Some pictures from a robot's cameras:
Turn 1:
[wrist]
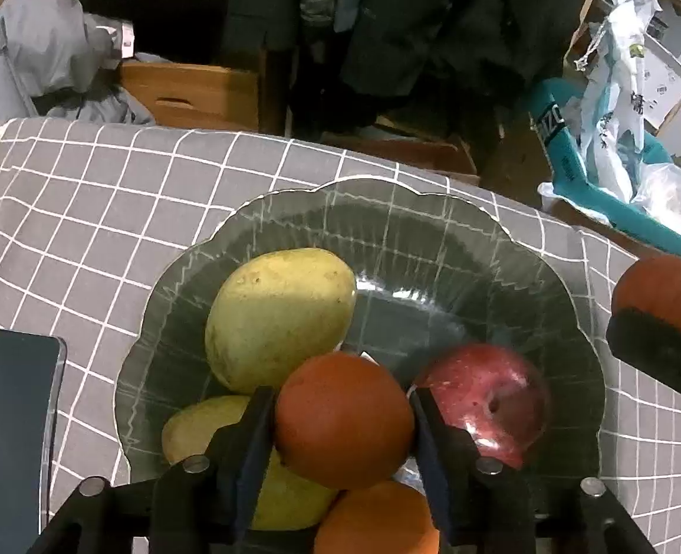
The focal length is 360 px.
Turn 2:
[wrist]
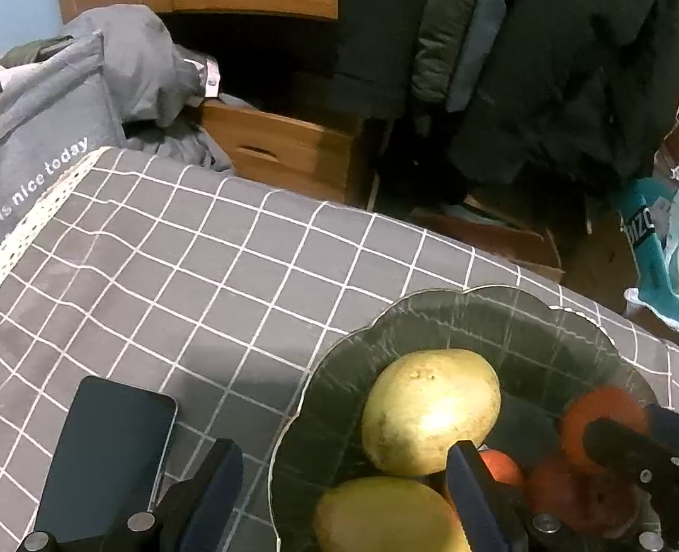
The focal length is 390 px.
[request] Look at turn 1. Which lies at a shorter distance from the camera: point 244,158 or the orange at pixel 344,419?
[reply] the orange at pixel 344,419
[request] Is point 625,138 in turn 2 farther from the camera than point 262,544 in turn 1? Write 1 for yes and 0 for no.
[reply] 1
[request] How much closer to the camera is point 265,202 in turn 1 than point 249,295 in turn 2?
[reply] 0.069 m
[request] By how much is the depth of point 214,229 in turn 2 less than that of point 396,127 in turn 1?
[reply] 0.421 m
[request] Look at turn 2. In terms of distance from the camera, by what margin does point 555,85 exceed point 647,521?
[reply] about 0.214 m
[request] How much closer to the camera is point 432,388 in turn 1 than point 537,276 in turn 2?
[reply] 0.134 m
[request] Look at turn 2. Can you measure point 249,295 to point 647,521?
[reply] about 0.301 m
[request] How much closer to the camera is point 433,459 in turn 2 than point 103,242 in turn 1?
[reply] 0.057 m
